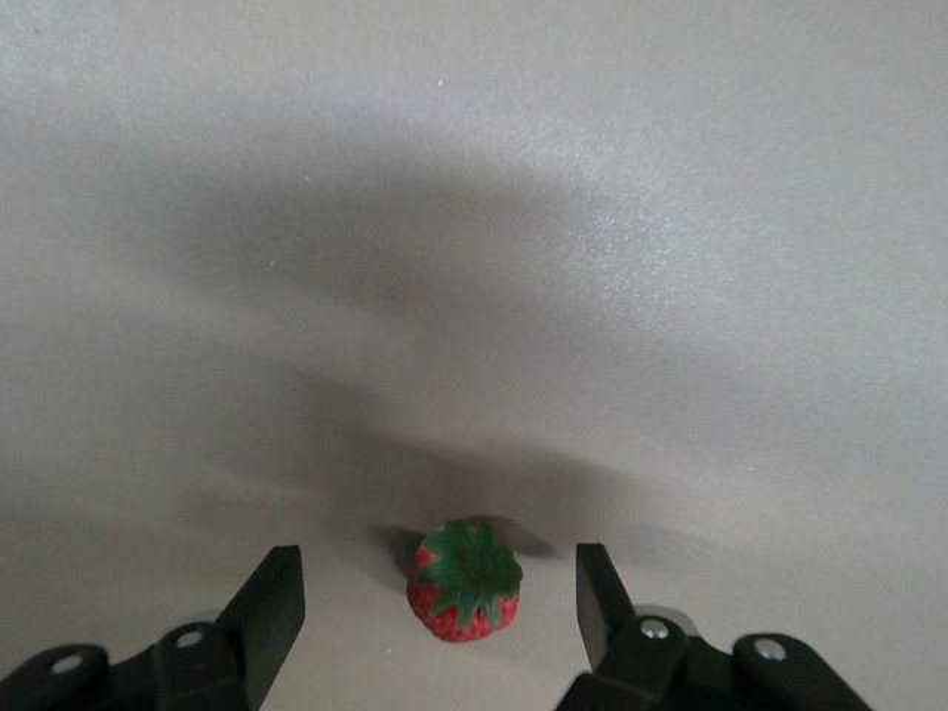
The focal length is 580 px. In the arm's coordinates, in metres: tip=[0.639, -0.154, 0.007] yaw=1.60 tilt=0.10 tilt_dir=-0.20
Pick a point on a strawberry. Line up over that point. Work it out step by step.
Strawberry: pixel (465, 576)
Where the gripper would land: (440, 566)
Offset right in the picture ≈ 0.008 m
Offset up in the picture ≈ -0.001 m
Picture right, in the arm's axes = (cos(yaw), sin(yaw)) = (cos(1.60), sin(1.60)) = (-0.029, 1.000)
Picture up, in the arm's axes = (-sin(yaw), cos(yaw)) = (-1.000, -0.029)
Move = offset right × picture right + offset up × picture up = 0.008 × (-0.029, 1.000) + (-0.001) × (-1.000, -0.029) = (0.001, 0.008) m
New position = tip + move = (0.639, -0.154) + (0.001, 0.008) = (0.640, -0.146) m
Length of the move = √(0.001² + 0.008²) = 0.008 m
Lined up before moving (within 0.02 m)? 0.008 < 0.02, so yes
